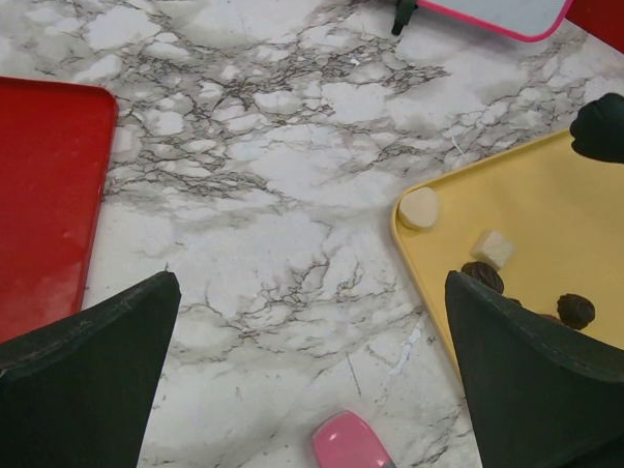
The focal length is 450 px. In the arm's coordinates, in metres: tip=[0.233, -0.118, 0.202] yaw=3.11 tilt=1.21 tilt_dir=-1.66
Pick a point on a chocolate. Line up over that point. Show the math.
Chocolate: pixel (575, 310)
Where the gripper would land: (276, 335)
Gap right in the image: about 0.236 m
Gap up in the image: about 0.021 m
Image right, in the arm's axes = (cos(yaw), sin(yaw)) = (cos(3.11), sin(3.11)) = (-1.000, 0.032)
Image up, in the arm's axes = (-sin(yaw), cos(yaw)) = (-0.032, -1.000)
Move = gap right * image right + gap up * image up = 0.236 * (-1.000, 0.032) + 0.021 * (-0.032, -1.000) = (-0.237, -0.013) m
Target = tip + move = (0.233, -0.118) + (-0.237, -0.013) = (-0.004, -0.131) m
Distance to move = sqrt((-0.237)^2 + (-0.013)^2) = 0.237 m
Lined up already (within 0.02 m)? 0.237 >= 0.02, so no
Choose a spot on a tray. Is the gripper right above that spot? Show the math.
Tray: pixel (619, 240)
Where the gripper would land: (276, 335)
Gap right in the image: about 0.300 m
Gap up in the image: about 0.086 m
Image right, in the arm's axes = (cos(yaw), sin(yaw)) = (cos(3.11), sin(3.11)) = (-1.000, 0.032)
Image up, in the arm's axes = (-sin(yaw), cos(yaw)) = (-0.032, -1.000)
Move = gap right * image right + gap up * image up = 0.300 * (-1.000, 0.032) + 0.086 * (-0.032, -1.000) = (-0.303, -0.076) m
Target = tip + move = (0.233, -0.118) + (-0.303, -0.076) = (-0.070, -0.194) m
Distance to move = sqrt((-0.303)^2 + (-0.076)^2) = 0.312 m
Lined up (within 0.02 m)? 0.312 >= 0.02, so no
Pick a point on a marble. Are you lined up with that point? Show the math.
Marble: pixel (296, 111)
Where the gripper would land: (276, 335)
Gap right in the image: about 0.009 m
Gap up in the image: about 0.185 m
Image right, in the arm's axes = (cos(yaw), sin(yaw)) = (cos(3.11), sin(3.11)) = (-1.000, 0.032)
Image up, in the arm's axes = (-sin(yaw), cos(yaw)) = (-0.032, -1.000)
Move = gap right * image right + gap up * image up = 0.009 * (-1.000, 0.032) + 0.185 * (-0.032, -1.000) = (-0.015, -0.185) m
Target = tip + move = (0.233, -0.118) + (-0.015, -0.185) = (0.218, -0.303) m
Distance to move = sqrt((-0.015)^2 + (-0.185)^2) = 0.186 m
Lined up (within 0.02 m)? 0.186 >= 0.02, so no
